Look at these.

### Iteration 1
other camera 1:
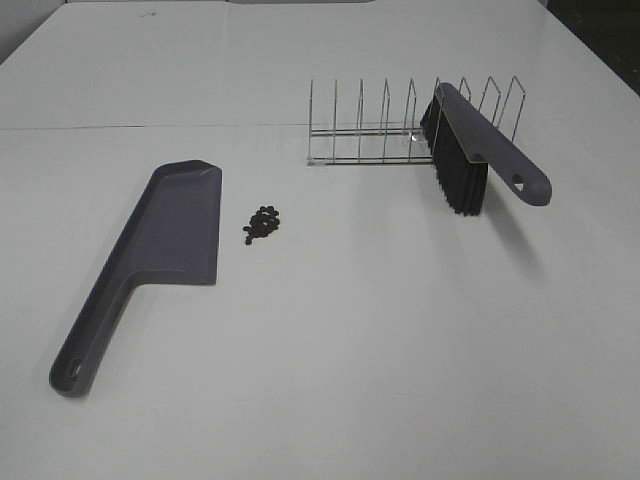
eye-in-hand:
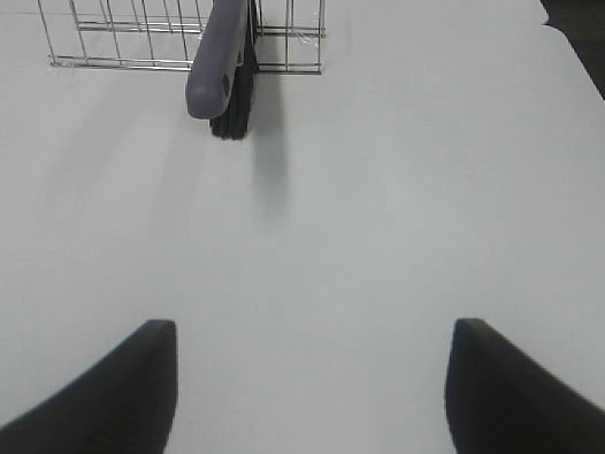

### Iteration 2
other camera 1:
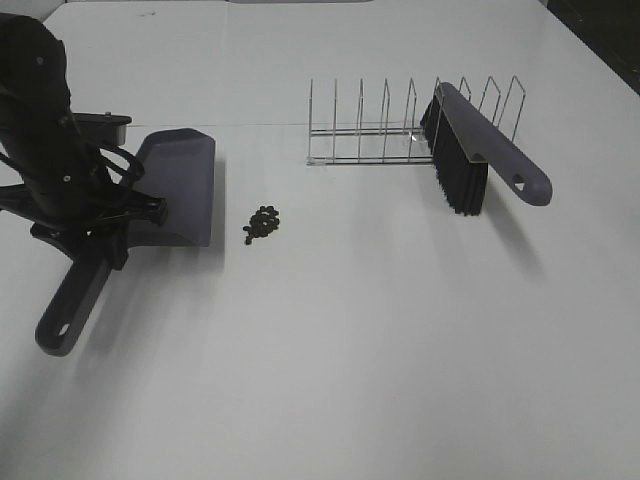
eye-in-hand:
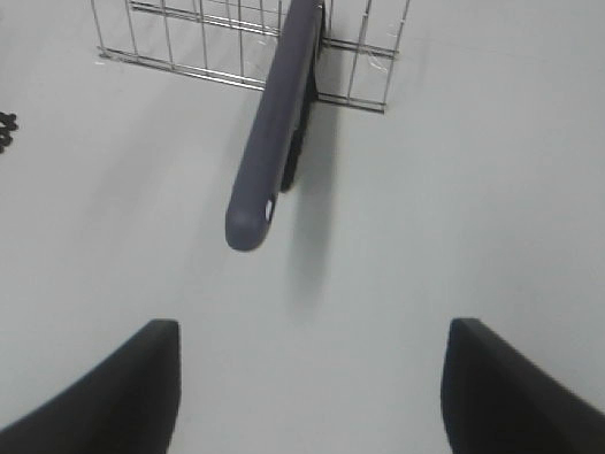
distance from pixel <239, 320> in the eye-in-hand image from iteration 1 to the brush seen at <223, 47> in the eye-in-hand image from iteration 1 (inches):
8.0
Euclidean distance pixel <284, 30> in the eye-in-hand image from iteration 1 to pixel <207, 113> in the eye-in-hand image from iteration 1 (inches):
13.7
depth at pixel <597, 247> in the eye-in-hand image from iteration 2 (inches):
19.9
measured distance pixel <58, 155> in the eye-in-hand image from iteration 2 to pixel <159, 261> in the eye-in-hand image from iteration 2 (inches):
5.7
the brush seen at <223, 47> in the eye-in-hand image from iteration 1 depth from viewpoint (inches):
16.9
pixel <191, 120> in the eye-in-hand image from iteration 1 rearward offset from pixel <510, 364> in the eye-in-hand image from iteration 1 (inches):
18.7
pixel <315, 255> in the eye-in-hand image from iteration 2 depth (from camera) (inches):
19.2
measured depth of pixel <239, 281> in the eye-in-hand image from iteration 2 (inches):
18.6
